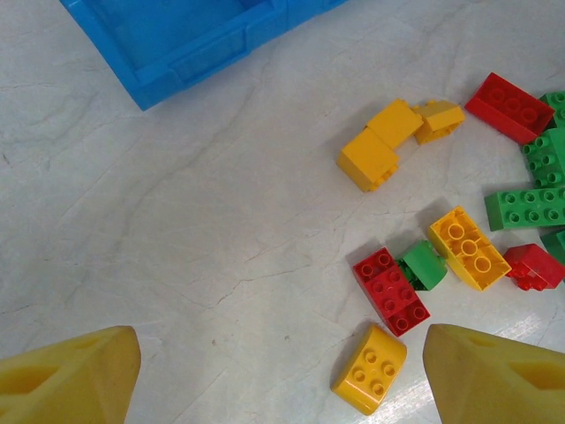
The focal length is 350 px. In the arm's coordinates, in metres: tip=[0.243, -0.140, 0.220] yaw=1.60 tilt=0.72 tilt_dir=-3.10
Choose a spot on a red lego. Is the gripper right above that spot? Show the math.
Red lego: at (505, 106)
Going straight down, the gripper lands at: (281, 318)
Offset right in the image ≈ 0.198 m
Offset up in the image ≈ 0.178 m
Image right, in the arm's axes = (cos(yaw), sin(yaw)) = (cos(1.60), sin(1.60)) = (-0.029, 1.000)
Image up, in the arm's axes = (-sin(yaw), cos(yaw)) = (-1.000, -0.029)
Move = offset right · image right + offset up · image up = 0.198 · (-0.029, 1.000) + 0.178 · (-1.000, -0.029) = (-0.184, 0.193) m
New position = tip + move = (0.243, -0.140) + (-0.184, 0.193) = (0.059, 0.053) m
Length of the move = √((-0.184)² + 0.193²) = 0.267 m
Lined up (within 0.02 m)? 0.267 ≥ 0.02, so no
